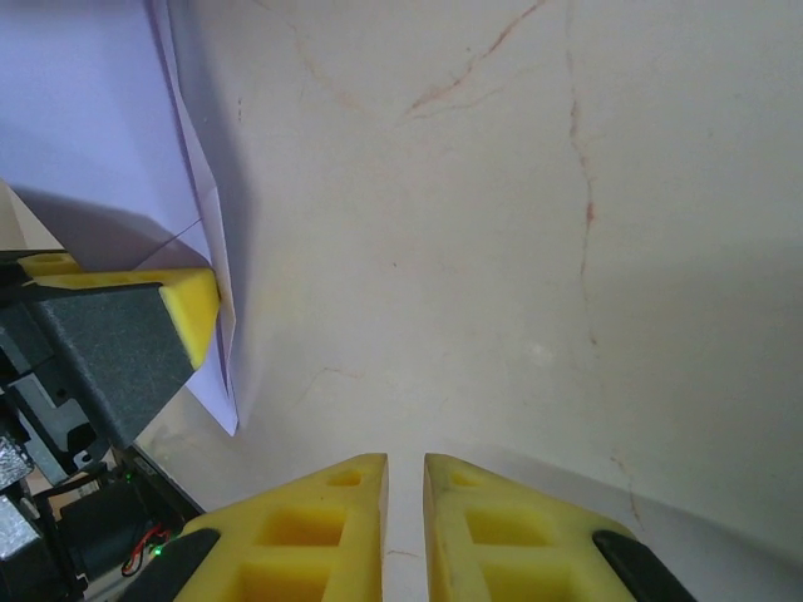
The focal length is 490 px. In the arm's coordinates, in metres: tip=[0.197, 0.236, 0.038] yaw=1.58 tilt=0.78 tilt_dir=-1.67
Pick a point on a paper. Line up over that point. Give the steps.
Paper: pixel (102, 153)
Spot straight below the gripper: (494, 413)
Error right in the image ≈ -0.142 m
Error up in the image ≈ 0.050 m
Image right, in the arm's axes = (cos(yaw), sin(yaw)) = (cos(1.58), sin(1.58)) = (-0.009, 1.000)
Image up, in the arm's axes = (-sin(yaw), cos(yaw)) = (-1.000, -0.009)
Move = error right · image right + error up · image up = -0.142 · (-0.009, 1.000) + 0.050 · (-1.000, -0.009) = (-0.049, -0.142) m
Target = tip + move = (0.197, 0.236) + (-0.049, -0.142) = (0.148, 0.094) m
Length of the move = √((-0.049)² + (-0.142)²) = 0.150 m
Already lined up (within 0.02 m)? 0.150 ≥ 0.02, so no
